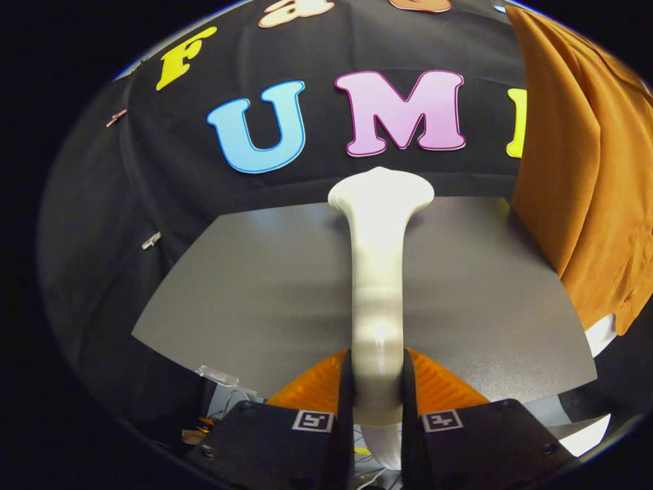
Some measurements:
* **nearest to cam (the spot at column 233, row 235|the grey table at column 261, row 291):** the grey table at column 261, row 291
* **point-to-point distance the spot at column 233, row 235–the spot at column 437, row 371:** 37 centimeters
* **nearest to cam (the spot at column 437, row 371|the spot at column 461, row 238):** the spot at column 437, row 371
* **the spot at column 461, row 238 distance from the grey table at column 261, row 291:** 24 centimeters
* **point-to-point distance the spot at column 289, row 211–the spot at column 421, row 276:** 26 centimeters
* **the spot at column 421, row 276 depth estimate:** 21 centimeters
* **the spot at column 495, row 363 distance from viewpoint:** 12 centimeters
